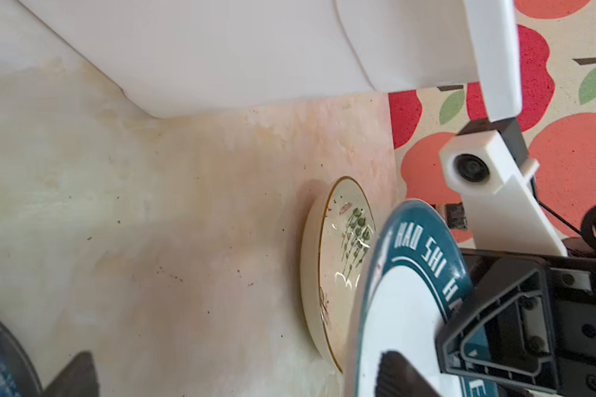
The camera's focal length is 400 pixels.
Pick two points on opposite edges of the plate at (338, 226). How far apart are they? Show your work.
Real span: about 15.8 cm
Opposite edges: (314, 341), (350, 177)
Apparent span = sqrt((350 - 314)^2 + (341 - 177)^2) = 168 px
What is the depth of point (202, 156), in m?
0.27
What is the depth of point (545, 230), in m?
0.23
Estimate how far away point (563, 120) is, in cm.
64.3
